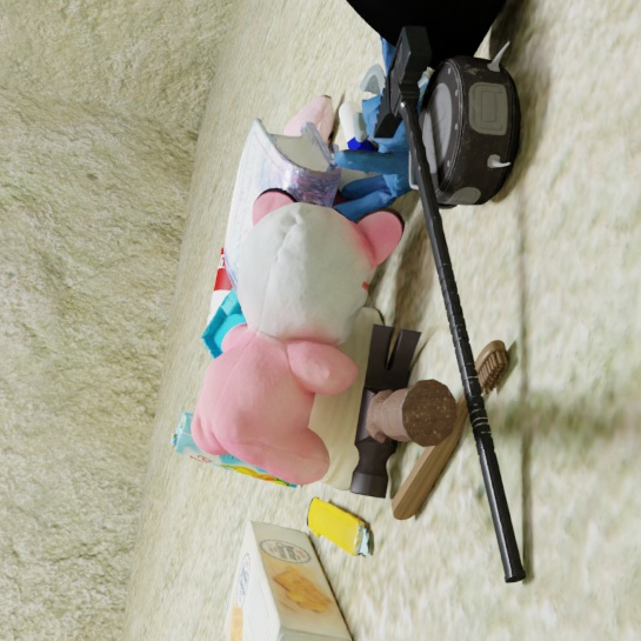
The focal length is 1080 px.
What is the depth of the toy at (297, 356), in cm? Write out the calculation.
Endpoints: (328, 207), (250, 463)
Actual span ~ 20.0 cm
Apparent span = sqrt((328 - 250)**2 + (463 - 207)**2) = 268 px
Distance from the camera = focal length * actual span / apparent span = 1080 * 20.0 / 268 = 80.6 cm
